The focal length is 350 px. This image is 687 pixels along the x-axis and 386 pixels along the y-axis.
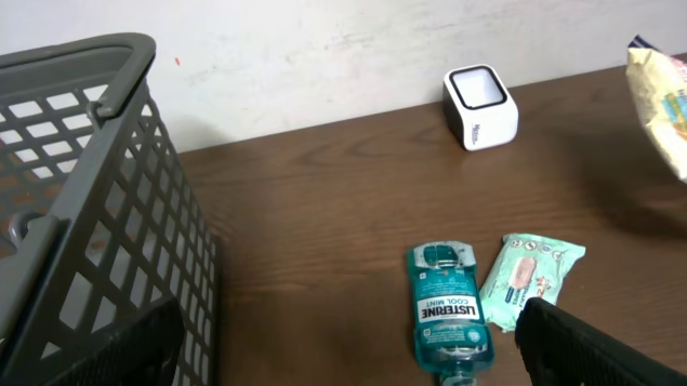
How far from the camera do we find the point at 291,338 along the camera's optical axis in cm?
38.2

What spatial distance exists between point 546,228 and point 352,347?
279mm

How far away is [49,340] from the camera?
147 mm

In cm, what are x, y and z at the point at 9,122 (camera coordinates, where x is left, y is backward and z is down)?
(32.6, -34.2, -6.8)

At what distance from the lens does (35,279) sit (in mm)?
144

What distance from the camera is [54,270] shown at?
15.1cm

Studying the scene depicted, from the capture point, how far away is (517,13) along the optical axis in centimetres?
58.3

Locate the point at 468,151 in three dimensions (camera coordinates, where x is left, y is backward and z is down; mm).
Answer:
(-199, -554, -65)

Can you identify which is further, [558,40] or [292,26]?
[558,40]

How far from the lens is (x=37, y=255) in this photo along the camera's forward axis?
0.480 feet

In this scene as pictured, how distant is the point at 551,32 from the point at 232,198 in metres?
0.619

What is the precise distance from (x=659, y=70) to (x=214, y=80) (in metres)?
0.582

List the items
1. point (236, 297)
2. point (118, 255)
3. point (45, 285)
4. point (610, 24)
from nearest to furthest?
point (45, 285), point (118, 255), point (236, 297), point (610, 24)

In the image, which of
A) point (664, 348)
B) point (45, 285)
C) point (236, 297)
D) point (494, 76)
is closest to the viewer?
point (45, 285)

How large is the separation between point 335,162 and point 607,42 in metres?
0.550

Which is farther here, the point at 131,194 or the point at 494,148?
the point at 494,148

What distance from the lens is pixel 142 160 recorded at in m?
0.273

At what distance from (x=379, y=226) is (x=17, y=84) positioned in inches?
15.98

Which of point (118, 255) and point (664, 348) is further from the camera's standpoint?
point (664, 348)

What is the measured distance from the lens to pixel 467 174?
0.519 metres

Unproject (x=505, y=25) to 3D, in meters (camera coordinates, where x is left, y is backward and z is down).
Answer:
(-0.277, -0.594, -0.287)

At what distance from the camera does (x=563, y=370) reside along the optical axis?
3.03 inches

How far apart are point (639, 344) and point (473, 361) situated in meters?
0.165
